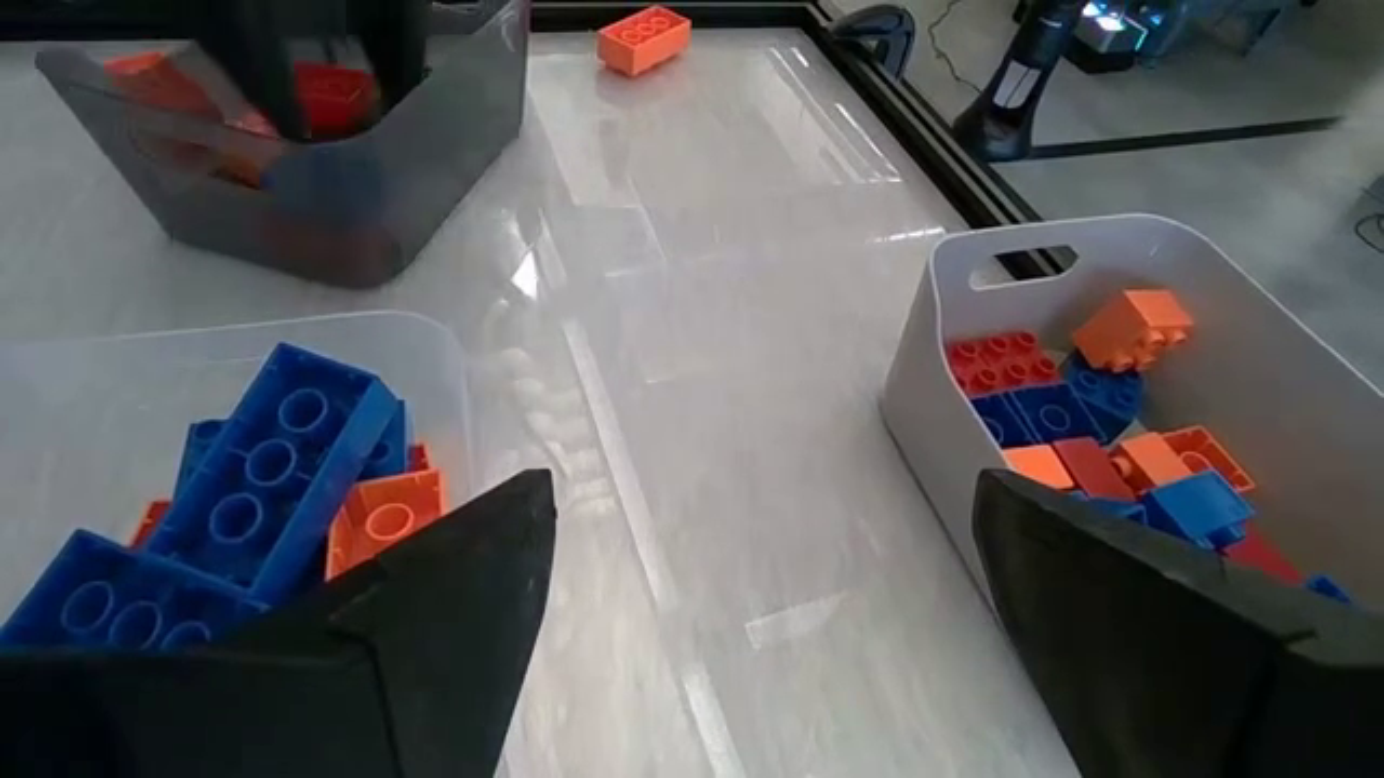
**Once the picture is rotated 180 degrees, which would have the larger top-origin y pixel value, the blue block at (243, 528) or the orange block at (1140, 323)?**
The orange block.

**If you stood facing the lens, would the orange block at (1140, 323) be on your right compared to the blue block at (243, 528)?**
No.

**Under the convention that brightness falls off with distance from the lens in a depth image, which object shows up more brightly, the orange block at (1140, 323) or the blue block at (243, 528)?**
The blue block.

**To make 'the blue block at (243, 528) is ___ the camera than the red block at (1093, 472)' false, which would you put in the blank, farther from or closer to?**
Farther from.

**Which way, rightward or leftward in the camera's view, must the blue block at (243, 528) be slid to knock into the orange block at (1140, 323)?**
Rightward.

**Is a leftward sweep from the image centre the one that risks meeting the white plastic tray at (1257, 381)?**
No.

